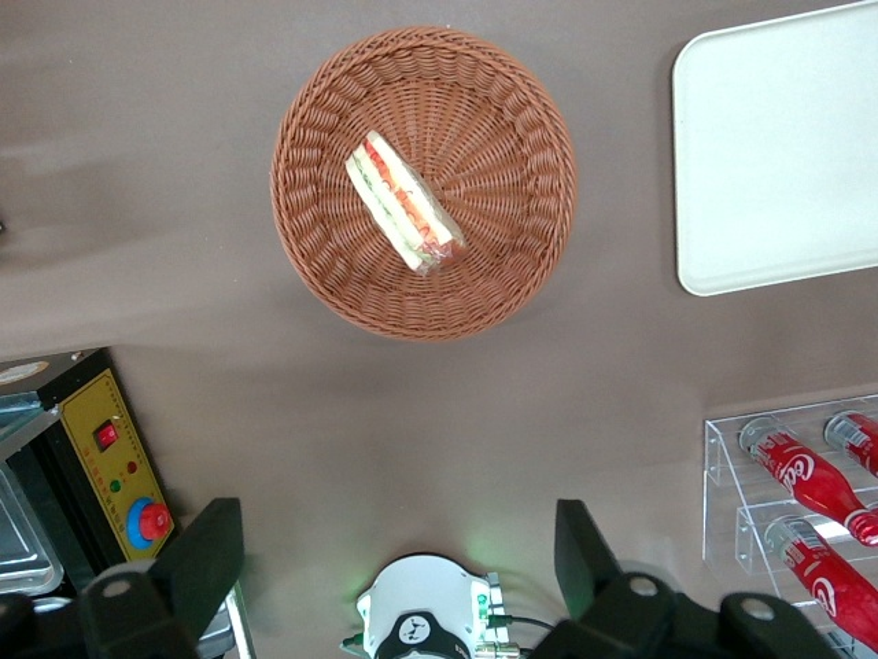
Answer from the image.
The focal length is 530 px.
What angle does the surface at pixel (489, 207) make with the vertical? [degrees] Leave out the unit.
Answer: 89
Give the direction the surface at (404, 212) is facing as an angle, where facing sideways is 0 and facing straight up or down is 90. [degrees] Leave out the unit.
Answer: 48
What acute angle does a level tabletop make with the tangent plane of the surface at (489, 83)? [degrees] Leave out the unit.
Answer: 63
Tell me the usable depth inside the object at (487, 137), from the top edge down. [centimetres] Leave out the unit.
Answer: 4.6
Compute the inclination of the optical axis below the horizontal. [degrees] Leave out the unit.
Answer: 70
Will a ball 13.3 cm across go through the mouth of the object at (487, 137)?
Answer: Yes
